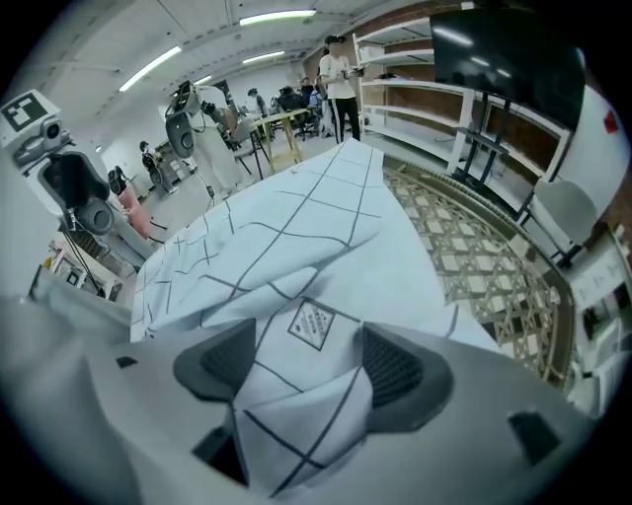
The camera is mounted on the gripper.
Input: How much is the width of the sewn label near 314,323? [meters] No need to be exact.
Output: 0.03
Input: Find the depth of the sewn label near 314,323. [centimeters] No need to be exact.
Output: 13
